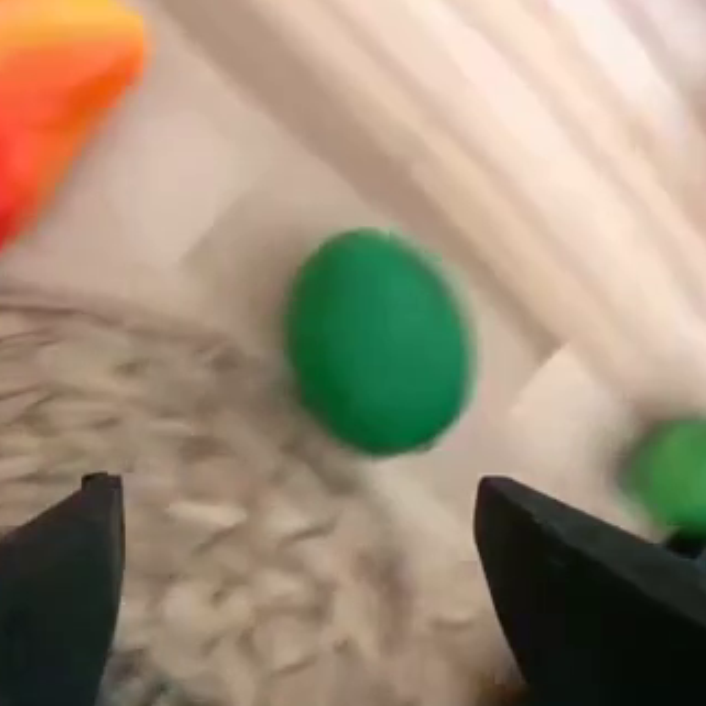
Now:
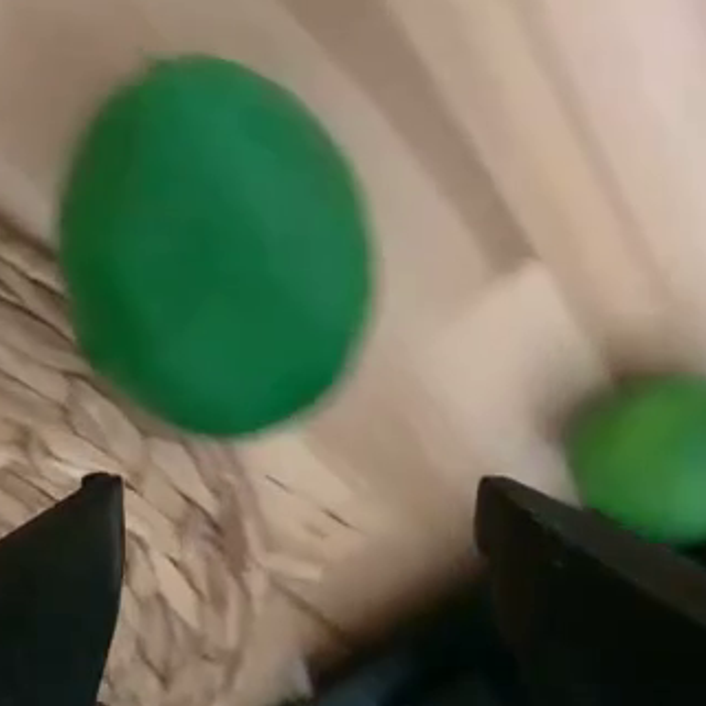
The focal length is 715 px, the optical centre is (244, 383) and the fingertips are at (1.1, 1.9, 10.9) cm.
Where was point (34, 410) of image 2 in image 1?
[257, 478]
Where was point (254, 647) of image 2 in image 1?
[429, 698]
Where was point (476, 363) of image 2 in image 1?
[540, 424]
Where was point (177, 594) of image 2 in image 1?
[363, 640]
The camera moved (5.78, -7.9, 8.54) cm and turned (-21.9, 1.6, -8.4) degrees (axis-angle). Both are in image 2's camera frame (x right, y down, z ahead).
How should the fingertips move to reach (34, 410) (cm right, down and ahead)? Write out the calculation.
Same point in image 1: (257, 478)
Lens distortion: small
With the camera's turn undone = (257, 478) rotated by (21.9, -1.6, 8.4) degrees = (243, 201)
Disparity in x = 243 - 34 = 209 px
Pixels from centre = 243 - 244 = -1 px
Depth = (focal length * move right - pixels from centre * move ahead) / disparity = (715 * 5.78 - (-1) * 8.54) / 209 = (4132.7 - (-8.54)) / 209 = 4141.24 / 209 = 19.8 cm
Right of the camera = (x - centre x) * depth / focal length = (34 - 244) * 19.8 / 715 = -5.8 cm
Down from the camera = (y - centre y) * depth / focal length = (410 - 383) * 19.8 / 715 = 0.7 cm
From the fingertips = (right, down, depth) - fingertips = (-5.8, 0.7, 19.8) - (1.1, 1.9, 10.9) = (-6.9, -1.2, 8.9) cm
If I closed now, would that point be between the fingertips? no
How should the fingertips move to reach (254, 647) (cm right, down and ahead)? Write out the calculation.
Same point in image 1: (429, 698)
Lens distortion: small
With the camera's turn undone = (429, 698) rotated by (21.9, -1.6, 8.4) degrees = (368, 426)
Disparity in y = 426 - 647 = -221 px
Pixels from centre = 426 - 383 = 43 px
Depth = (focal length * move down - pixels from centre * move ahead) / disparity = (715 * (-7.9) - 43 * 8.54) / (-221) = (-5648.5 - 367.22) / (-221) = -6015.72 / (-221) = 27.2 cm
Right of the camera = (x - centre x) * depth / focal length = (254 - 244) * 27.2 / 715 = 0.4 cm
Down from the camera = (y - centre y) * depth / focal length = (647 - 383) * 27.2 / 715 = 10.0 cm
From the fingertips = (right, down, depth) - fingertips = (0.4, 10.0, 27.2) - (1.1, 1.9, 10.9) = (-0.7, 8.1, 16.3) cm
If I closed now, would that point be between the fingertips? no
